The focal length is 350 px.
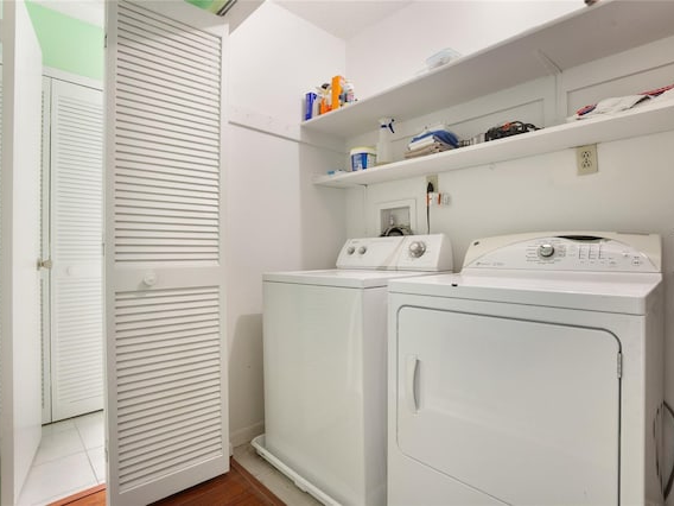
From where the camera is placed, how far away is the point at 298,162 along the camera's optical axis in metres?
2.35

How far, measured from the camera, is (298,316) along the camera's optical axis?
5.43 feet

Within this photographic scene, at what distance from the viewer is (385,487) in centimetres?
141

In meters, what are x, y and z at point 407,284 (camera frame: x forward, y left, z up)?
(1.25, -0.26, -0.11)

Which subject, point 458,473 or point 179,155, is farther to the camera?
point 179,155

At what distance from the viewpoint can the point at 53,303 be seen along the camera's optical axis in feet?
7.50

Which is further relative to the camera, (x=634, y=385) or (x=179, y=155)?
(x=179, y=155)

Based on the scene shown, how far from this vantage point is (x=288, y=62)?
2.34 metres

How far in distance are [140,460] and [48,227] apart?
166 centimetres

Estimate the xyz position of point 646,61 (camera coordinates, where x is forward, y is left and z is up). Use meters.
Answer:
(1.35, -1.23, 0.76)

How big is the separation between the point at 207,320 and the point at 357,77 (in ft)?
6.64

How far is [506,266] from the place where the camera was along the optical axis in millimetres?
1528

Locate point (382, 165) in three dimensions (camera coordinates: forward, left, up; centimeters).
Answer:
(203, -27, 51)

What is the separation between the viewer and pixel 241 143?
2.08 meters

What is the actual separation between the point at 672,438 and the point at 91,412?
3248 millimetres

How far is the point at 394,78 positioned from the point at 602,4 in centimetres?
133

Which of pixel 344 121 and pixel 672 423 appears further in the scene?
pixel 344 121

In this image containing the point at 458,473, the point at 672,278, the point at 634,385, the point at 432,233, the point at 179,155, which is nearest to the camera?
the point at 634,385

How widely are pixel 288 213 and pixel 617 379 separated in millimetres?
1862

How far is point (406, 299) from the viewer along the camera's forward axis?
125cm

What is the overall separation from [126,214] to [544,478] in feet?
5.72

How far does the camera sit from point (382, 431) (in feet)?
4.59

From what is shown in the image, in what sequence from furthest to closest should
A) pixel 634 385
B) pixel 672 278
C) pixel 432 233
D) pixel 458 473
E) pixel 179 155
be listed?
1. pixel 432 233
2. pixel 179 155
3. pixel 672 278
4. pixel 458 473
5. pixel 634 385
